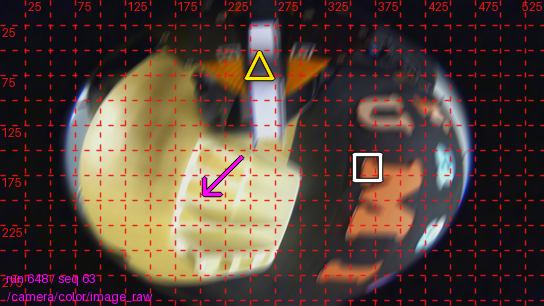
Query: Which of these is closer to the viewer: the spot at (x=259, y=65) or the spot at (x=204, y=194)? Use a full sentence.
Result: Between the spot at (x=259, y=65) and the spot at (x=204, y=194), the one closer to the camera is the spot at (x=259, y=65).
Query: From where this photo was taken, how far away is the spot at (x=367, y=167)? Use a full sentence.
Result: The distance from the camera to the spot at (x=367, y=167) is 45.5 cm.
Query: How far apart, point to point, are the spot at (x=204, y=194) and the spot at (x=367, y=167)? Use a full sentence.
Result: The direct distance between the spot at (x=204, y=194) and the spot at (x=367, y=167) works out to 59.0 cm.
